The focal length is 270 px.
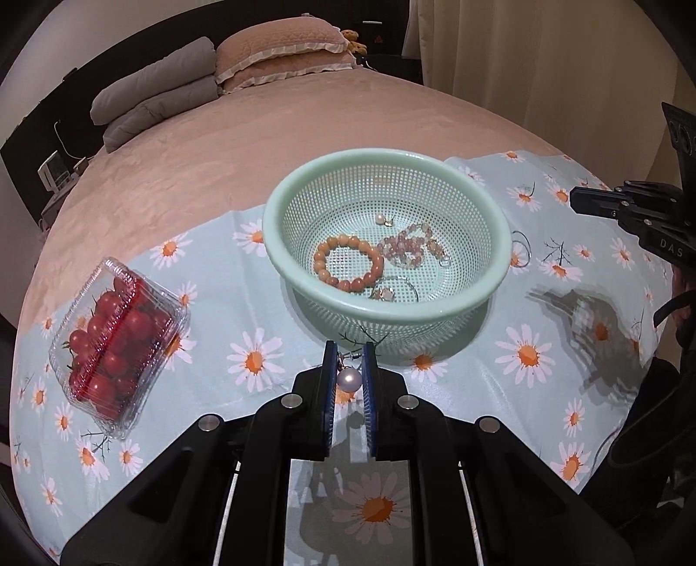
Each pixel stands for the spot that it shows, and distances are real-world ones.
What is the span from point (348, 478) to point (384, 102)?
30.77 inches

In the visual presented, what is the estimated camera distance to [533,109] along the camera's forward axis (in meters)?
0.82

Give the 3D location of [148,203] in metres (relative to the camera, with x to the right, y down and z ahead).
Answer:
(-0.363, -0.146, 0.374)

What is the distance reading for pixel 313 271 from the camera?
0.26m

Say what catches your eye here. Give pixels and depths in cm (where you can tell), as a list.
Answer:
- mint-green perforated basket (278, 256): 17.7 cm
- small pearl earring (383, 220): 29.9 cm
- pearl drop earring (349, 379): 11.7 cm
- cloth (527, 353): 20.4 cm
- thin wire hoop (523, 247)
- orange bead bracelet (348, 266)

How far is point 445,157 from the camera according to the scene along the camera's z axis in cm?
40.3

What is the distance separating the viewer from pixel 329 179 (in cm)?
27.0

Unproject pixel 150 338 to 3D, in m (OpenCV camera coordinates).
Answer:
(-0.190, 0.052, 0.204)

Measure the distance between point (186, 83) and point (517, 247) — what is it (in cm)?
133.7

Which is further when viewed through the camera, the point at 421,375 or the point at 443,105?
the point at 443,105

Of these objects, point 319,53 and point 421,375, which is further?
point 319,53

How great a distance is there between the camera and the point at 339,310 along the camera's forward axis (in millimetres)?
158

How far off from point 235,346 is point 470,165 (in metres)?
0.42

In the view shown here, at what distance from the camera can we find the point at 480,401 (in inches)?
7.26

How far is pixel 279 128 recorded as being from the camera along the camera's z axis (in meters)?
0.50

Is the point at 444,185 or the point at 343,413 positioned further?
the point at 444,185

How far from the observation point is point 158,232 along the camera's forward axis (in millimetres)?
316
